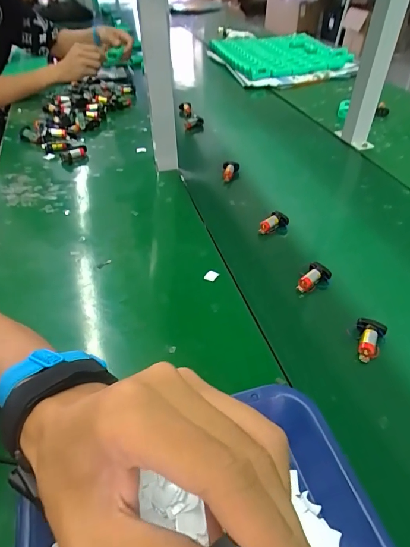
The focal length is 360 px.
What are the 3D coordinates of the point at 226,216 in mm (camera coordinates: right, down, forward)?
(38, -100, 632)

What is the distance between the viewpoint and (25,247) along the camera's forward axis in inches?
20.89

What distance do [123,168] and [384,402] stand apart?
0.618 m

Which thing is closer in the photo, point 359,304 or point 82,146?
point 359,304

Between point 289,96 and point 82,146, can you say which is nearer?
point 82,146

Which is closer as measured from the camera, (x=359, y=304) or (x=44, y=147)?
(x=359, y=304)

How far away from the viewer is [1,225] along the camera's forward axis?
569 millimetres

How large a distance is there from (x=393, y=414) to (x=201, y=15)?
8.912 feet

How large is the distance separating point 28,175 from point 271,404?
620mm

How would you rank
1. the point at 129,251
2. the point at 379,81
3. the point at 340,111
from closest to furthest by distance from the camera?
the point at 129,251
the point at 379,81
the point at 340,111

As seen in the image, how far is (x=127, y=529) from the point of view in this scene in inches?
5.08

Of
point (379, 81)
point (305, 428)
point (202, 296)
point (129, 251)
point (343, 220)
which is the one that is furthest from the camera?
point (379, 81)

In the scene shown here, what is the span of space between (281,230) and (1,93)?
912mm

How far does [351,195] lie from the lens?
66.3 cm

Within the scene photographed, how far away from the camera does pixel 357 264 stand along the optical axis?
547mm

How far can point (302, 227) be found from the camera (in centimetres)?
59.7

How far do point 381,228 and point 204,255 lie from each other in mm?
293

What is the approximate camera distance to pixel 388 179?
0.708 metres

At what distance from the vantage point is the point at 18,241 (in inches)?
21.41

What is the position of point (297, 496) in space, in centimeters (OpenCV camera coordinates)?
(7.7, 18.7, 30.2)

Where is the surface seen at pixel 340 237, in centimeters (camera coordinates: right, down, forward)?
(21.7, -5.8, 57.7)

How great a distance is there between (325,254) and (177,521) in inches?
16.41

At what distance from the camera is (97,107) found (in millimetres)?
936
